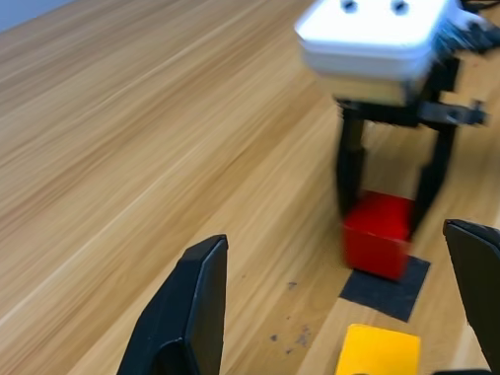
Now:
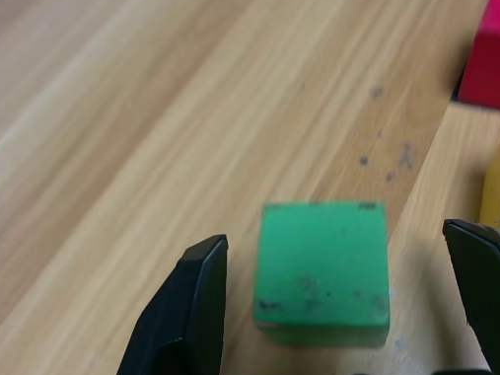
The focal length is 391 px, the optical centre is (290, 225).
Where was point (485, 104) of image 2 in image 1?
[360, 300]
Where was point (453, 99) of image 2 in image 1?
[342, 293]
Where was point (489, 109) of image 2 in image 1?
[364, 303]
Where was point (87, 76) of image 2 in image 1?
[98, 253]
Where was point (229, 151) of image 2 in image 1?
hidden
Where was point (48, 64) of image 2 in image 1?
[73, 241]
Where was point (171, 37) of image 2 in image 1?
[161, 228]
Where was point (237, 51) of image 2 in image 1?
hidden
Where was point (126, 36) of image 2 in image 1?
[131, 224]
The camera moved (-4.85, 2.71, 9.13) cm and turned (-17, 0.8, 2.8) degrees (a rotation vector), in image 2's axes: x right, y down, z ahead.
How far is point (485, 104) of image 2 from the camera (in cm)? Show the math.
In image 1: (360, 300)
Lens distortion: small
With the camera's turn undone = (360, 300) rotated by (17, -0.8, -2.8) degrees = (354, 180)
Shift in x = 354 - 485 = -131 px
Pixels from centre = 354 - 290 = 64 px
Depth = (focal length · move right - pixels from centre · move ahead) / shift = (391 · (-4.85) - 64 · 9.13) / (-131) = (-1896.35 - 584.32) / (-131) = -2480.67 / (-131) = 18.9 cm
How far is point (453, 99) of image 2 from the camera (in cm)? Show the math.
In image 1: (342, 293)
Lens distortion: small
With the camera's turn undone = (342, 293) rotated by (17, -0.8, -2.8) degrees = (337, 174)
Shift in x = 337 - 453 = -116 px
Pixels from centre = 337 - 290 = 47 px
Depth = (focal length · move right - pixels from centre · move ahead) / shift = (391 · (-4.85) - 47 · 9.13) / (-116) = (-1896.35 - 429.11) / (-116) = -2325.46 / (-116) = 20.0 cm
